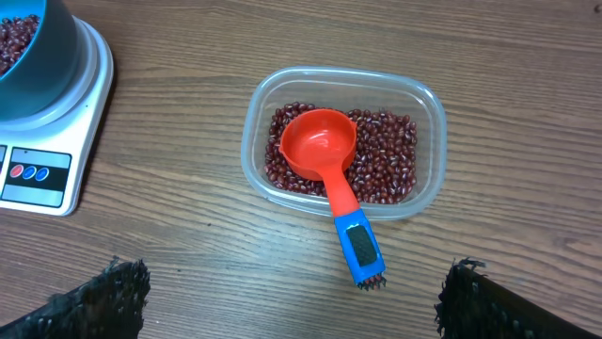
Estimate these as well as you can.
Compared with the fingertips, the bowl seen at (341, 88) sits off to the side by 4 centimeters right.
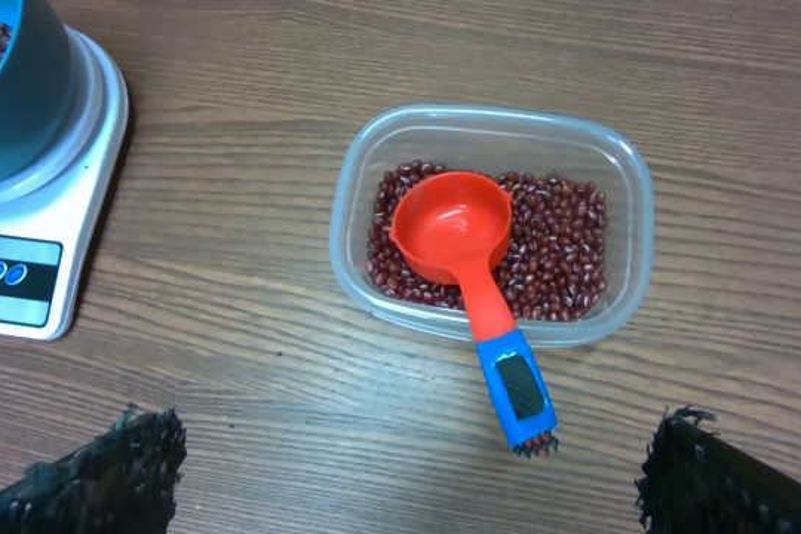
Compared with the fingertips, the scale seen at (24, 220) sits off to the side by 26 centimeters left.
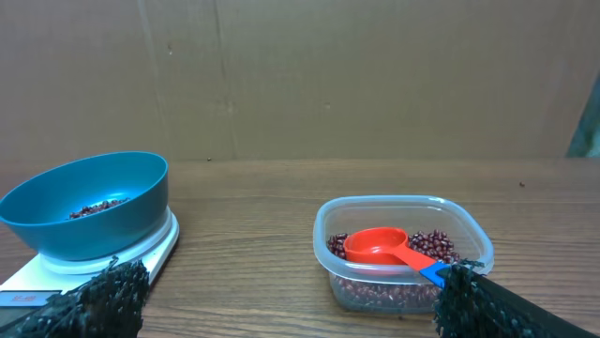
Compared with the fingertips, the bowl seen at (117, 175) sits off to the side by 26 centimeters left.
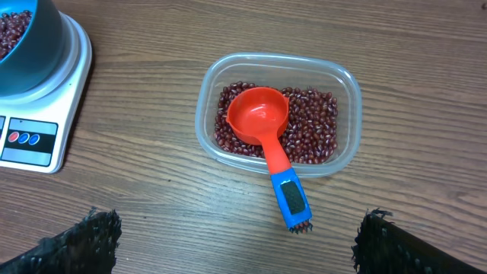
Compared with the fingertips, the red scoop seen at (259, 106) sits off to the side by 2 centimeters right.
